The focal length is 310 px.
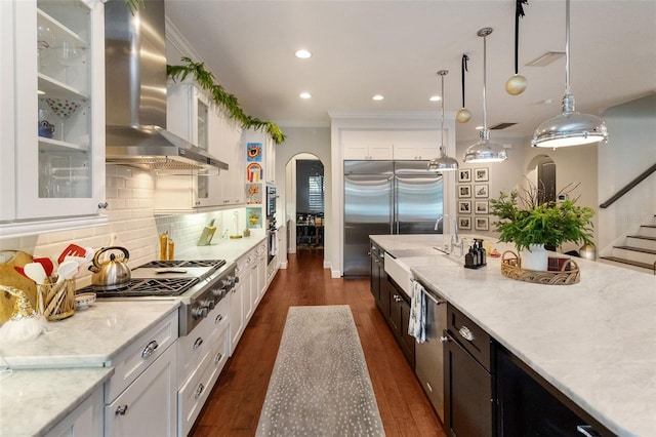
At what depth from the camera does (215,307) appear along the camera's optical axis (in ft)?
7.13

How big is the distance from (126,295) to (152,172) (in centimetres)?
125

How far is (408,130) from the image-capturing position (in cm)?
560

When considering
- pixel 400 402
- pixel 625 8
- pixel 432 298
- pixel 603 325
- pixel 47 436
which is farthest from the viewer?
pixel 625 8

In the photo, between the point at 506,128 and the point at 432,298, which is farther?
the point at 506,128

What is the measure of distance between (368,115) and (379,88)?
3.87ft

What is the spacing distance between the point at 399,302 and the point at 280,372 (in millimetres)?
1133

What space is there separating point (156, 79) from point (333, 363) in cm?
251

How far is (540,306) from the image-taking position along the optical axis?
4.64 feet

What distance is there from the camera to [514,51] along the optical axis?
127 inches

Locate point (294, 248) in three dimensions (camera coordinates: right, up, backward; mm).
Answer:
(-885, -804, -8227)

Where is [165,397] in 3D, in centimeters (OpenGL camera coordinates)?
(-77, -84, -146)

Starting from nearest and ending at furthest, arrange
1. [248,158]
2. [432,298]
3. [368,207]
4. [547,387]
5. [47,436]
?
1. [47,436]
2. [547,387]
3. [432,298]
4. [248,158]
5. [368,207]

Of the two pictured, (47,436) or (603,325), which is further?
(603,325)

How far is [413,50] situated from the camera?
3.21 meters

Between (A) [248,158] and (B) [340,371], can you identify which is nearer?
(B) [340,371]

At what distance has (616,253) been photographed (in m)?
5.11

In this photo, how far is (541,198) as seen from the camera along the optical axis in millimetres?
2352

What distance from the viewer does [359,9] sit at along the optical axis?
2502mm

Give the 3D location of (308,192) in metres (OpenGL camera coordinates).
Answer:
(-0.65, 0.85, -10.01)

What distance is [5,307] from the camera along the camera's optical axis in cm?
116

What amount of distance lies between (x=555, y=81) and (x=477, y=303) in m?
4.12

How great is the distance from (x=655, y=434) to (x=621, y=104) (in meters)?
6.42
